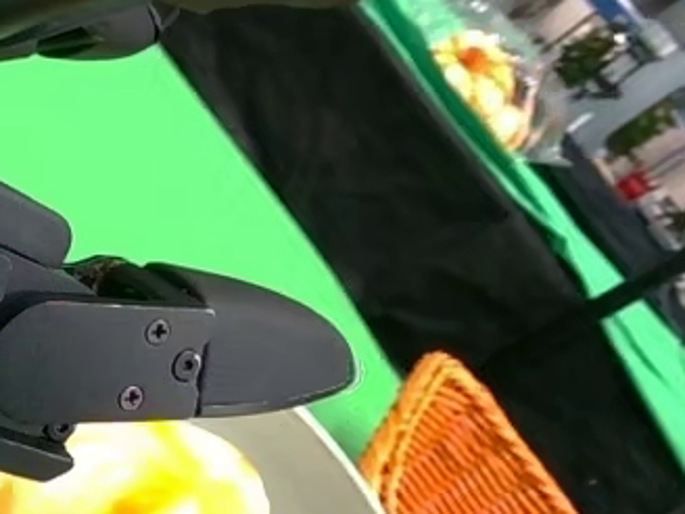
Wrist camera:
Input: Please compute the straight-line distance between the spot at 303,281 and the spot at 295,155.
A) 152 millimeters B) 237 millimeters C) 583 millimeters D) 372 millimeters
Output: D
Input: Between the spot at 303,281 and the spot at 128,141, what's closest to the camera?
A) the spot at 128,141 B) the spot at 303,281
Output: A
Input: which is deeper the spot at 564,375 or the spot at 560,187
A) the spot at 564,375 B) the spot at 560,187
Output: B
Input: Which sits closer to the camera, the spot at 558,418 or the spot at 573,157, in this frame?
A) the spot at 573,157 B) the spot at 558,418
Output: B
Input: How far does the camera sit from the spot at 295,155?
A) 948 millimeters B) 670 millimeters
Output: A
